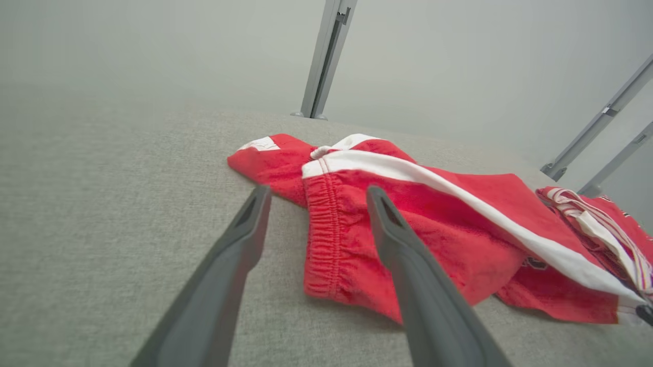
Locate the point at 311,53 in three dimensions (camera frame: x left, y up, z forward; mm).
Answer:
(35, 288, 591)

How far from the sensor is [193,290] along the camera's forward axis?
0.06 m

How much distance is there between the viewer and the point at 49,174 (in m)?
0.17

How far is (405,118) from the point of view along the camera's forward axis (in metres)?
0.76

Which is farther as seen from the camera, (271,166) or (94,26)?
(94,26)

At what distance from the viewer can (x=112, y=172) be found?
0.19 m

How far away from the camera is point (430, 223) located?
16.4 centimetres

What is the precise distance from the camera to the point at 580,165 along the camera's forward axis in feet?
3.36

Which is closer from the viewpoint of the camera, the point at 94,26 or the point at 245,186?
the point at 245,186

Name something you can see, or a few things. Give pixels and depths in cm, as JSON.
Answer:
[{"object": "red cloth", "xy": [448, 213], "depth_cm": 17.5}]

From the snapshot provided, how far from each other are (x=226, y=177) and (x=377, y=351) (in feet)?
0.57

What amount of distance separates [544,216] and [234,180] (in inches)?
10.21

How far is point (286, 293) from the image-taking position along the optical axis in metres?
0.16

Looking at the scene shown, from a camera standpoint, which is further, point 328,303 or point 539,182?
point 539,182

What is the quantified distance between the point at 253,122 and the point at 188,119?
74 millimetres

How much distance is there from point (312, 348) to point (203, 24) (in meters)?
0.61

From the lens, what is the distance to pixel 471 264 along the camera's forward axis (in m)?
0.16

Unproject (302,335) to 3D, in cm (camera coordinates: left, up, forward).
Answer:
(1.4, -9.2, 14.1)
